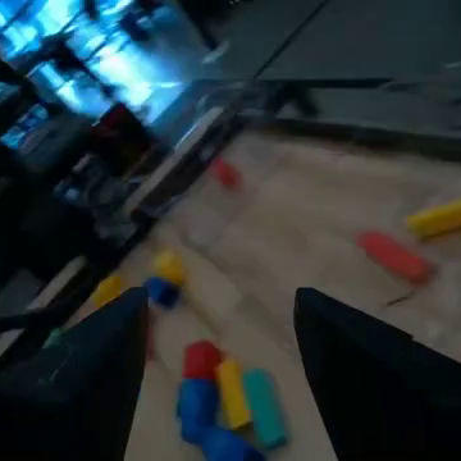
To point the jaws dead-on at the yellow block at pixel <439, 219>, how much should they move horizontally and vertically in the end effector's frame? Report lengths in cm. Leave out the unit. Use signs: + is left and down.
[-22.5, +6.8]

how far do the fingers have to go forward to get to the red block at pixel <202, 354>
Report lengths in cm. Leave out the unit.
28.5

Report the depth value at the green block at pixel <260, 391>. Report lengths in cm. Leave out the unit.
40.0

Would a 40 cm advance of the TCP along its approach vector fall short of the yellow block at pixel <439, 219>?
No.

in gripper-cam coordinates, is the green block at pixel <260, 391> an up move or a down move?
down

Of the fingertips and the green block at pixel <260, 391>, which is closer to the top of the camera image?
The fingertips.

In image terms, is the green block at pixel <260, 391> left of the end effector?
No.

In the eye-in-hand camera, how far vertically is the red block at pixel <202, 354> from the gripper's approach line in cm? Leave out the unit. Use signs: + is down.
+23.0

